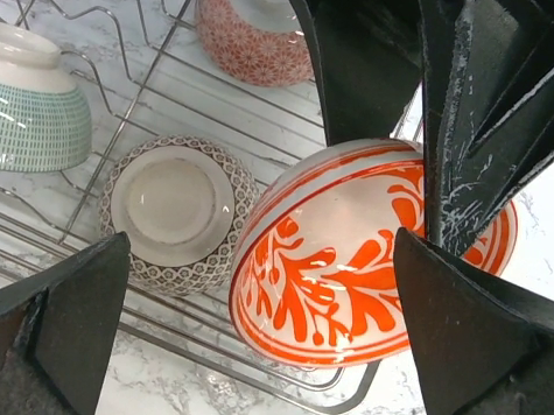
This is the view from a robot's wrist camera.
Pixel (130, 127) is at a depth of 36cm.
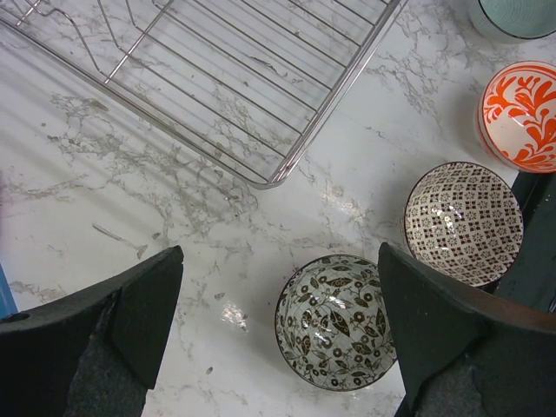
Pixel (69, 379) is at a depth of 7cm.
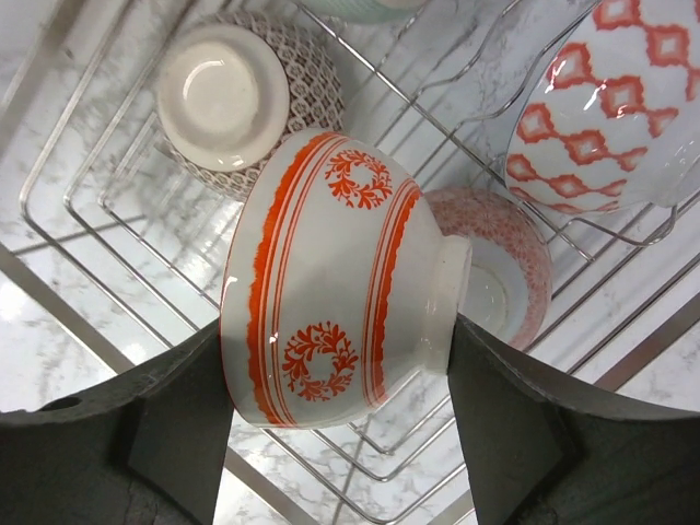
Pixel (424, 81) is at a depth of 28cm.
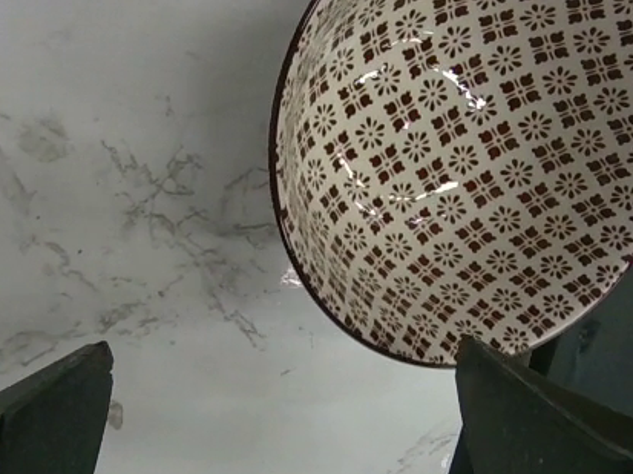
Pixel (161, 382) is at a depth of 20cm.
